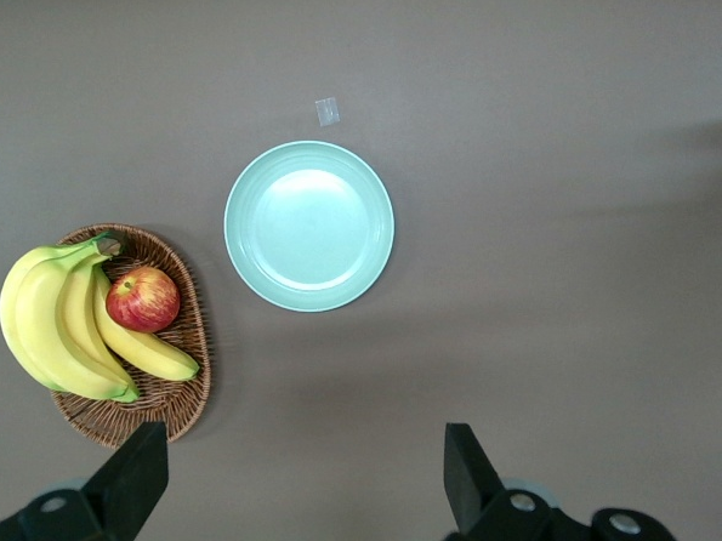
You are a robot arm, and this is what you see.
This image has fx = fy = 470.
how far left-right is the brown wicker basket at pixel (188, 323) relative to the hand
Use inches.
Should be 6.7 inches to the left.
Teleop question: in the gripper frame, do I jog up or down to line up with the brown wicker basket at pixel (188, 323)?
Shift down.
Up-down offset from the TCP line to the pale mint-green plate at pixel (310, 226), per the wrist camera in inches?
It's 2.4 inches up.
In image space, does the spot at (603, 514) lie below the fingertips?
Yes.
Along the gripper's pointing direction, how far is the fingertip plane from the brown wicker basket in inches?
Looks like 15.7 inches.
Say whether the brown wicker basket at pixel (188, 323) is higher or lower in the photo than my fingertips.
In the photo, the brown wicker basket at pixel (188, 323) appears higher than the fingertips.
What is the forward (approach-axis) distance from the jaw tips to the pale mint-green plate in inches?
That'd be 16.0 inches.
